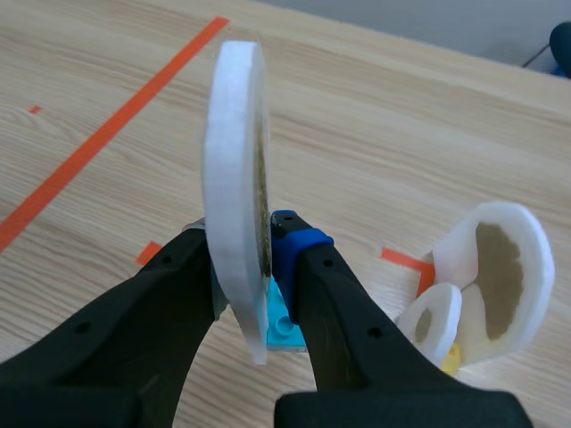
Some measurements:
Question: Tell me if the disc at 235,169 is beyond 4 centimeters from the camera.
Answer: yes

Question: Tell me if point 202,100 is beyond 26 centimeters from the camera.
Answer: yes

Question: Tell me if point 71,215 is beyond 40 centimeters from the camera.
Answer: no

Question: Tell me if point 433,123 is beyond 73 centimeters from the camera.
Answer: no

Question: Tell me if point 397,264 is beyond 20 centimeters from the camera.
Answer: yes

